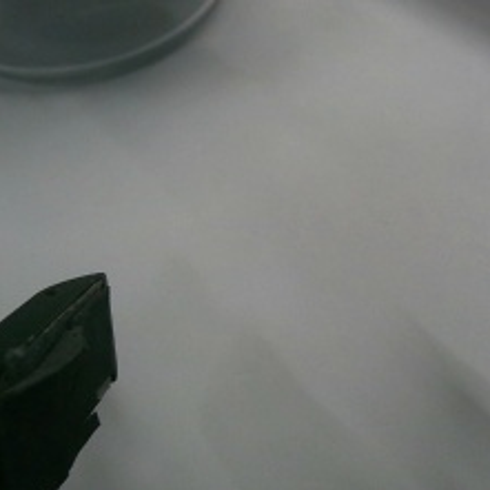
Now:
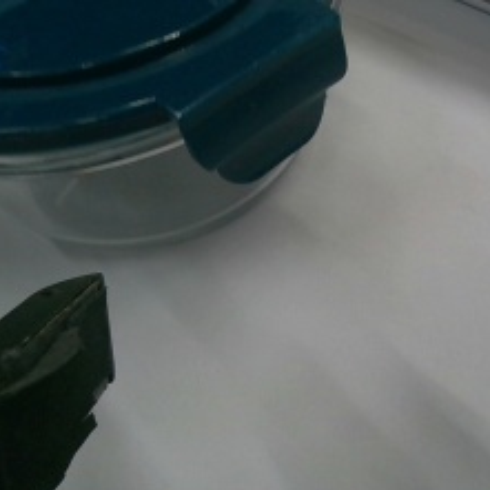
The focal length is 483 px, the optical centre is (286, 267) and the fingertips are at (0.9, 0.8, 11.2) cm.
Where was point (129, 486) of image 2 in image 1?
[131, 469]
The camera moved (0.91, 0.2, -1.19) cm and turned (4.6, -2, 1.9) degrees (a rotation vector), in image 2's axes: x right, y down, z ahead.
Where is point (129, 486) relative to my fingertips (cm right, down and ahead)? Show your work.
Match in image 1: (131, 469)
Lens distortion: small
With the camera's turn undone = (131, 469) rotated by (-4.6, 2, -1.9) degrees = (151, 519)
Parallax in y = 519 - 486 = 33 px
Pixels from centre = 519 - 267 = 252 px
Depth = (focal length × move down - pixels from centre × move ahead) / parallax = (483 × 0.2 - 252 × (-1.19)) / 33 = (96.6 - (-299.88)) / 33 = 396.48 / 33 = 12.0 cm
Right of the camera = (x - centre x) × depth / focal length = (129 - 286) × 12.0 / 483 = -3.9 cm
Down from the camera = (y - centre y) × depth / focal length = (486 - 267) × 12.0 / 483 = 5.4 cm
Offset = (right, down, depth) - fingertips = (-3.9, 5.4, 12.0) - (0.9, 0.8, 11.2) = (-4.8, 4.6, 0.8) cm
Is that point where the fingertips would close? no
